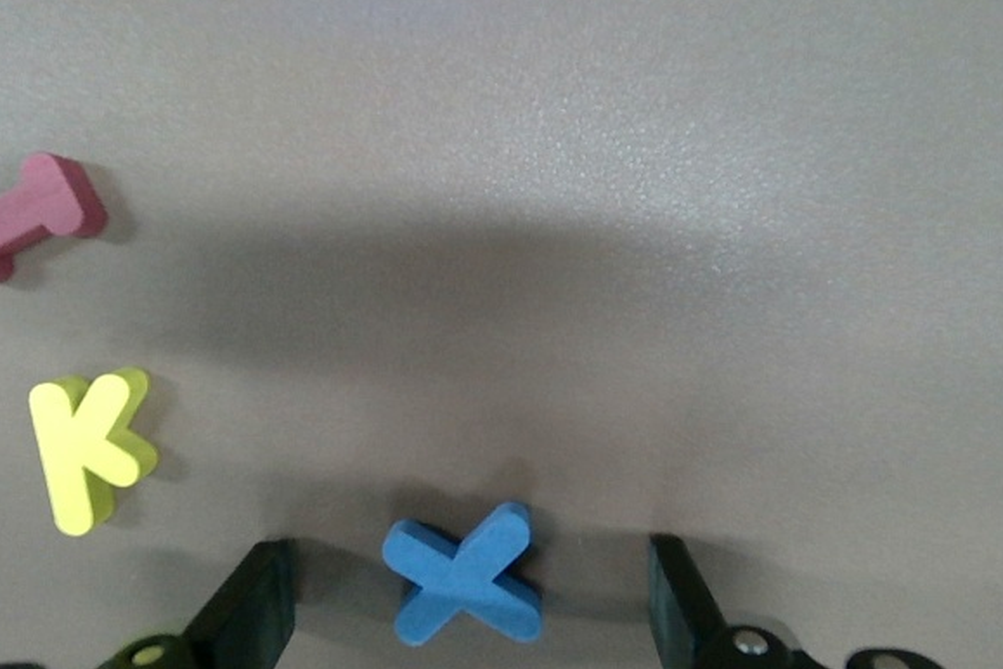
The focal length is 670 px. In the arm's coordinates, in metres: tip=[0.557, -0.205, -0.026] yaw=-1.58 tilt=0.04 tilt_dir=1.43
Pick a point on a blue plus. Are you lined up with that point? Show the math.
Blue plus: at (459, 578)
Spot straight below the gripper: (470, 555)
Offset right in the picture ≈ 0.000 m
Offset up in the picture ≈ 0.008 m, ignoring height (the point only appears below the landing spot because of the viewpoint)
Picture right, in the arm's axes = (cos(yaw), sin(yaw)) = (cos(-1.58), sin(-1.58)) = (-0.009, -1.000)
Picture up, in the arm's axes = (-sin(yaw), cos(yaw)) = (1.000, -0.009)
Move = offset right × picture right + offset up × picture up = 0.000 × (-0.009, -1.000) + 0.008 × (1.000, -0.009) = (0.008, 0.000) m
New position = tip + move = (0.557, -0.205) + (0.008, 0.000) = (0.565, -0.205) m
Length of the move = √(0.008² + 0.000²) = 0.008 m
Lined up (within 0.02 m)? 0.008 < 0.02, so yes
